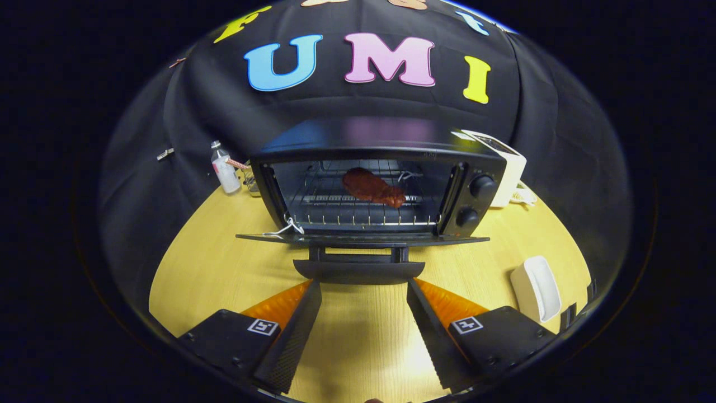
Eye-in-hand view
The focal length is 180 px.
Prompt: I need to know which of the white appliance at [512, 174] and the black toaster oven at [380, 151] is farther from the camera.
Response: the white appliance

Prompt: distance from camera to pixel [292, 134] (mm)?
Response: 239 mm

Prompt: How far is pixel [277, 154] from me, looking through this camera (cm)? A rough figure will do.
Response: 18 cm

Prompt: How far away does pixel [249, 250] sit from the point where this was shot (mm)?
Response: 284 mm

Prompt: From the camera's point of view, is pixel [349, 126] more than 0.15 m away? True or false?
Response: true

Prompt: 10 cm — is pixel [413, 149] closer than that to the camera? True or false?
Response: false

